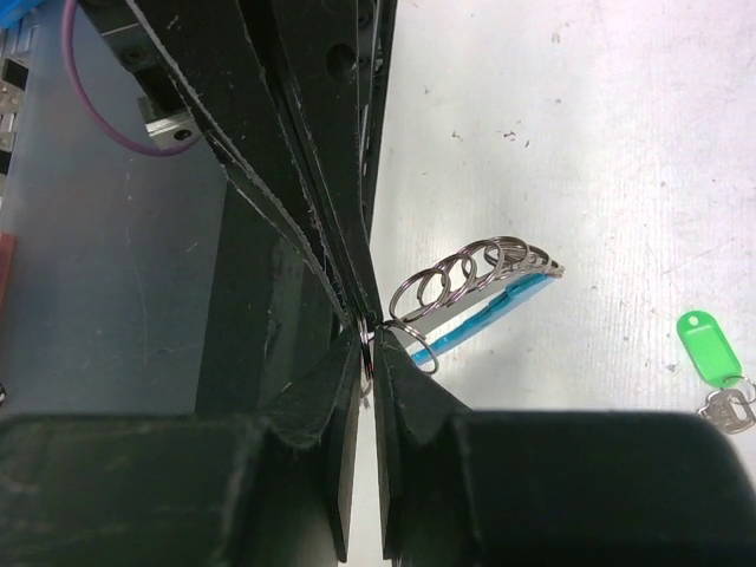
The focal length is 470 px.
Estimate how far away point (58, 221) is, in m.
0.549
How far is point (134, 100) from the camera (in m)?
0.530
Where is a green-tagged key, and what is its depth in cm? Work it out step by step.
Pixel: (699, 331)
Endpoints: (688, 313), (729, 385)
Size in pixels = √((729 - 688)² + (385 - 313)²) = 83 px
Physical size ≈ 4.8 cm
Distance from the camera = focal length · physical size / size in pixels = 470 · 4.8 / 83 = 27.2 cm
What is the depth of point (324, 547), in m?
0.074
